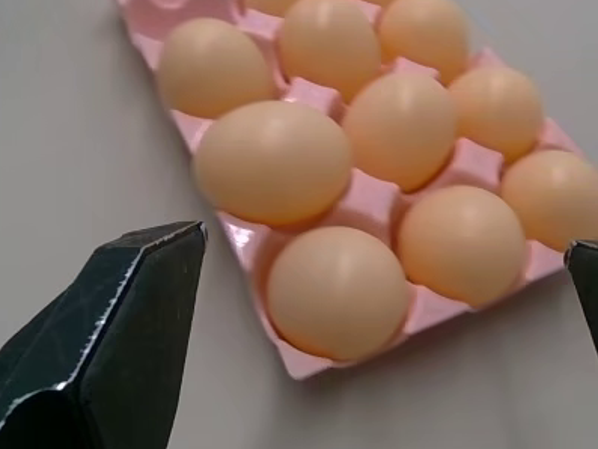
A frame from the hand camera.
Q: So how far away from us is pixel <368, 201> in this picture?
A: roughly 7.6 in
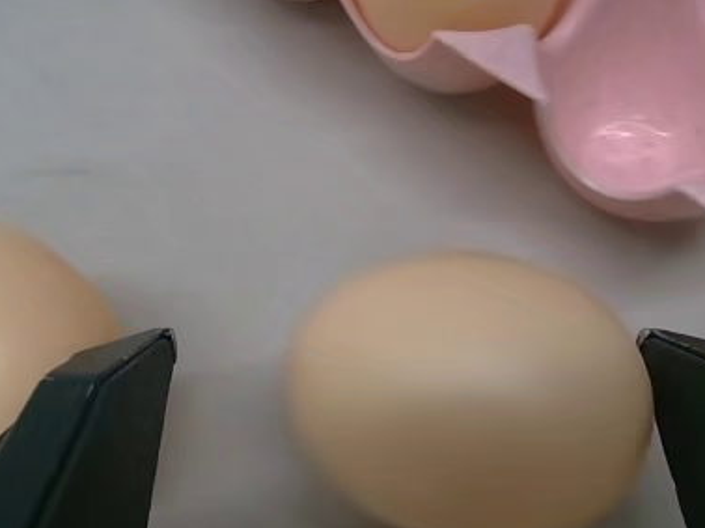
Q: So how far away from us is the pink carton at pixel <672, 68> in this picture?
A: roughly 5.5 in
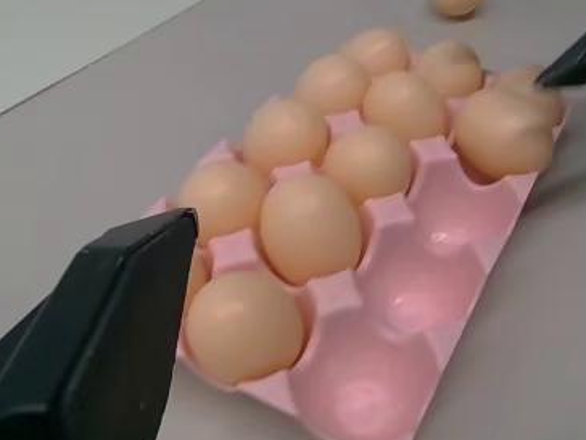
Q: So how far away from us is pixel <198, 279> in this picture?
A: roughly 9.2 in
